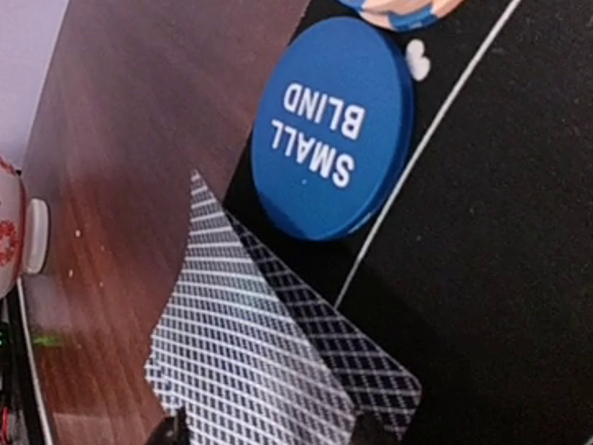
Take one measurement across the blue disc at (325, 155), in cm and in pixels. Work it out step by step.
Real size ≈ 4.6 cm
Edge pixels: (298, 236), (369, 24)
Apparent size = √((369 − 298)² + (236 − 24)²) = 224 px
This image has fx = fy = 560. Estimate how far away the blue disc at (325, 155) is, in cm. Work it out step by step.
Distance from the camera = focal length × real size / apparent size = 560 × 4.6 / 224 = 11.5 cm
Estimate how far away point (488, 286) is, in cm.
8.1
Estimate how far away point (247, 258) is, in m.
0.126
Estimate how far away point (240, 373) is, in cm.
11.9
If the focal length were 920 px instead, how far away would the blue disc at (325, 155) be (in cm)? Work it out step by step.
Distance from the camera = focal length × real size / apparent size = 920 × 4.6 / 224 = 18.9 cm
